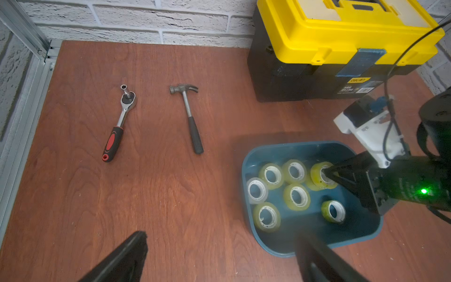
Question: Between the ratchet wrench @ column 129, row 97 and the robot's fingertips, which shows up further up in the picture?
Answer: the ratchet wrench @ column 129, row 97

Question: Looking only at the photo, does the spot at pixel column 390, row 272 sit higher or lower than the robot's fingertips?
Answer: lower

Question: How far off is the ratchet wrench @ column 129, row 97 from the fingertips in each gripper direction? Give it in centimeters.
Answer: left: 20.3 cm, up: 1.8 cm, forward: 29.0 cm

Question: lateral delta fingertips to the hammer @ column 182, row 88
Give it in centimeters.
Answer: left: 9.5 cm

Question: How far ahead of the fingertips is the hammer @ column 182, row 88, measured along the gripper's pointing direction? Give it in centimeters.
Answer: approx. 33.0 cm

